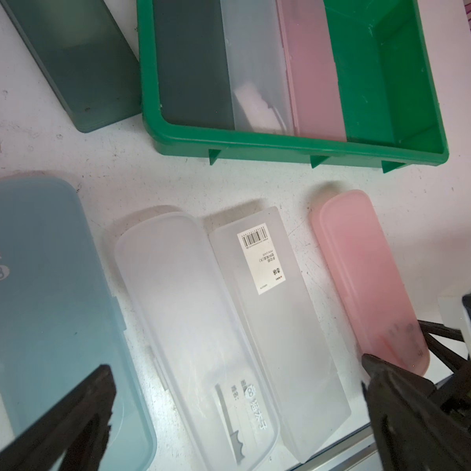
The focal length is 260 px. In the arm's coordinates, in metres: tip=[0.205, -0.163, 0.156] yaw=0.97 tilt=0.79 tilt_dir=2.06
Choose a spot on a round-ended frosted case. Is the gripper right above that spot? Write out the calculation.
Round-ended frosted case: pixel (188, 326)
Spot straight below the gripper: (170, 331)
Offset right in the image ≈ 0.014 m
Offset up in the image ≈ 0.004 m
Image right, in the arm's axes = (cos(yaw), sin(yaw)) = (cos(0.97), sin(0.97)) = (0.565, 0.825)
Image up, in the arm's axes = (-sin(yaw), cos(yaw)) = (-0.825, 0.565)
Move = offset right · image right + offset up · image up = 0.014 · (0.565, 0.825) + 0.004 · (-0.825, 0.565) = (0.005, 0.014) m
New position = tip + move = (0.205, -0.163) + (0.005, 0.014) = (0.210, -0.149) m
Length of the move = √(0.005² + 0.014²) = 0.015 m
Lined up (within 0.02 m)? 0.015 < 0.02, so yes
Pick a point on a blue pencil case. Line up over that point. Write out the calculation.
Blue pencil case: pixel (42, 310)
Spot straight below the gripper: (170, 331)
Offset right in the image ≈ -0.087 m
Offset up in the image ≈ 0.018 m
Image right, in the arm's axes = (cos(yaw), sin(yaw)) = (cos(0.97), sin(0.97)) = (0.565, 0.825)
Image up, in the arm's axes = (-sin(yaw), cos(yaw)) = (-0.825, 0.565)
Move = offset right · image right + offset up · image up = -0.087 · (0.565, 0.825) + 0.018 · (-0.825, 0.565) = (-0.064, -0.062) m
New position = tip + move = (0.205, -0.163) + (-0.064, -0.062) = (0.141, -0.225) m
Length of the move = √((-0.064)² + (-0.062)²) = 0.089 m
Lined up already (within 0.02 m)? 0.089 ≥ 0.02, so no
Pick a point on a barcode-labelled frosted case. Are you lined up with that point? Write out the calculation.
Barcode-labelled frosted case: pixel (274, 317)
Spot straight below the gripper: (170, 331)
Offset right in the image ≈ 0.091 m
Offset up in the image ≈ 0.008 m
Image right, in the arm's axes = (cos(yaw), sin(yaw)) = (cos(0.97), sin(0.97)) = (0.565, 0.825)
Image up, in the arm's axes = (-sin(yaw), cos(yaw)) = (-0.825, 0.565)
Move = offset right · image right + offset up · image up = 0.091 · (0.565, 0.825) + 0.008 · (-0.825, 0.565) = (0.045, 0.080) m
New position = tip + move = (0.205, -0.163) + (0.045, 0.080) = (0.250, -0.083) m
Length of the move = √(0.045² + 0.080²) = 0.092 m
Lined up (within 0.02 m)? 0.092 ≥ 0.02, so no
